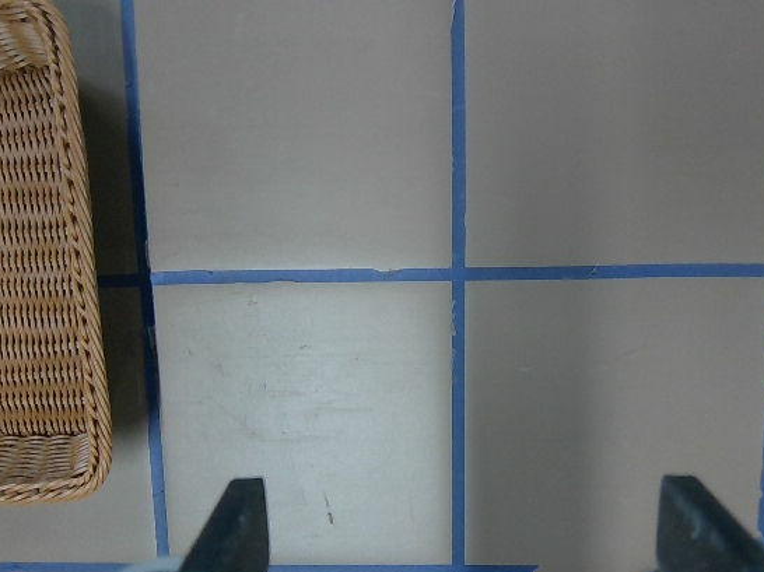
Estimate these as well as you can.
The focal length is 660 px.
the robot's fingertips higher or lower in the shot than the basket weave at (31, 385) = lower
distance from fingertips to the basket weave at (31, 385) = 444 millimeters
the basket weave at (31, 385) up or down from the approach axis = down
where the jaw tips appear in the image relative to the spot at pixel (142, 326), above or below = below
